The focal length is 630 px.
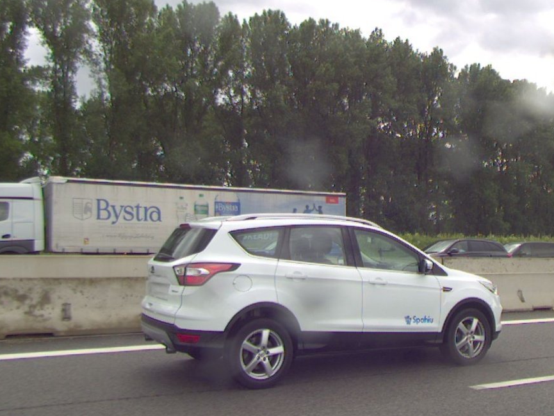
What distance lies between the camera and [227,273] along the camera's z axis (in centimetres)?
610

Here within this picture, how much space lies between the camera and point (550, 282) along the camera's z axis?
13.5m

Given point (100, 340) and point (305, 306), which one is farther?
point (305, 306)

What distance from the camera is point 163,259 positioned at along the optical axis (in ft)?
19.2

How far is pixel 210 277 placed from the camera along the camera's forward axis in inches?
237

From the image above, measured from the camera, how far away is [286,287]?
6.35 meters

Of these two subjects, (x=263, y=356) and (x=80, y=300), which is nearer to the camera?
(x=80, y=300)

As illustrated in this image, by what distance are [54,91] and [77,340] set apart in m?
77.2

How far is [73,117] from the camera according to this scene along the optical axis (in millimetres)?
80061

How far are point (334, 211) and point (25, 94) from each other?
172ft

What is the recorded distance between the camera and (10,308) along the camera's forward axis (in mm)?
5273

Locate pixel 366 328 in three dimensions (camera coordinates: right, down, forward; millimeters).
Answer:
(981, 1262, 6773)

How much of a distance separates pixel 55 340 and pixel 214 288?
1.43 metres

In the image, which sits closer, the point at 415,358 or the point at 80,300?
the point at 80,300

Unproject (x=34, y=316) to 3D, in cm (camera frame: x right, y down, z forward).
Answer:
(-198, 86, 539)

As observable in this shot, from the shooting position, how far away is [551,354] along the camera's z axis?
7808 mm

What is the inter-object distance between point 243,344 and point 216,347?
284 mm

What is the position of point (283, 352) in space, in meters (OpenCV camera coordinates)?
(0.07, 1.39, 6.25)

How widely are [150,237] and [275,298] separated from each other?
4.67ft

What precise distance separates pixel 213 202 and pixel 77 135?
55777 mm

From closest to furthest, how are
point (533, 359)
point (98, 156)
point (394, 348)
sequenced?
point (533, 359), point (394, 348), point (98, 156)

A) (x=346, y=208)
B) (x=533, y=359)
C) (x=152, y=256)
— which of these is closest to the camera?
(x=152, y=256)

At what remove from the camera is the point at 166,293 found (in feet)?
19.1
